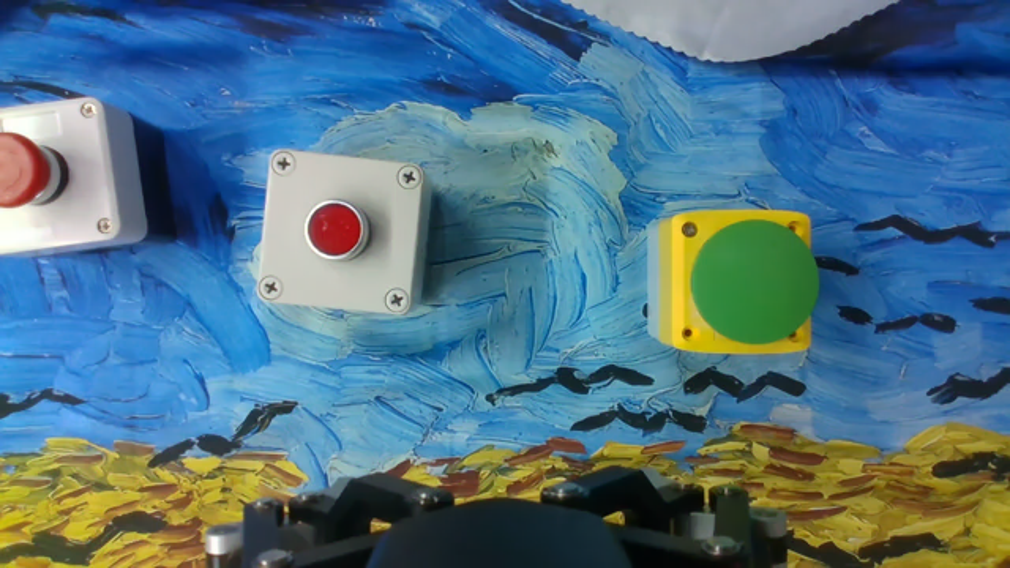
Sliding the red cap at (x=343, y=232) straight sideways out of the frame, which way is the shorter trip, right or left? left
If you faced the camera, which of your ears, left or right, would be farther from the red cap at (x=343, y=232)? left
The green cap at (x=750, y=280) would vanish from the frame earliest under a pan in which direction, left or right? left
